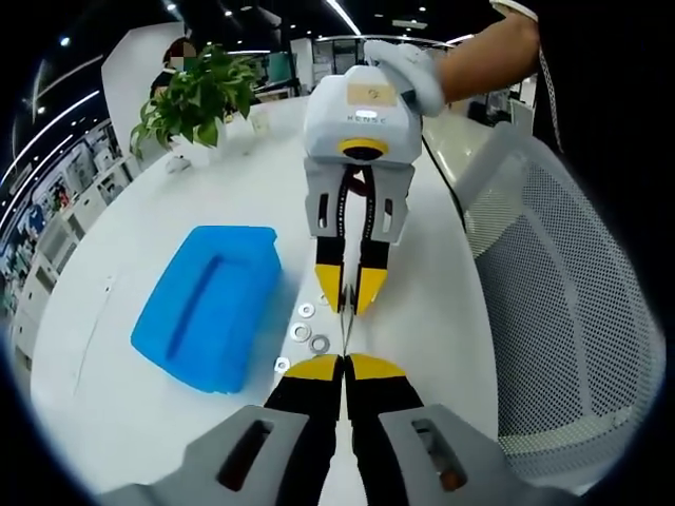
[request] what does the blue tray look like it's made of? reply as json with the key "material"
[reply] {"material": "plastic"}
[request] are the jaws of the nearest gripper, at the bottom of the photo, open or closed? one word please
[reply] closed
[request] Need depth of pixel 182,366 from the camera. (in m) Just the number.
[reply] 0.164
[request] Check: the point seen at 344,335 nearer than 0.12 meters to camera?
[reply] no
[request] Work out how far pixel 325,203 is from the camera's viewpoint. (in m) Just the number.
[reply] 0.170
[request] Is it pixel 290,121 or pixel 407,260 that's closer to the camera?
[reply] pixel 407,260
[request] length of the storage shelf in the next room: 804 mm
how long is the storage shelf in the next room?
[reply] it's 804 mm long
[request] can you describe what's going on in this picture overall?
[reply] two grippers with yellow tips are meeting over a white table, and a gloved hand is holding the far one. there are some small metal rings, a blue plastic tray and a leafy green plant on the table. a mesh-backed chair sits to the right, and the background looks like a bright indoor workspace.
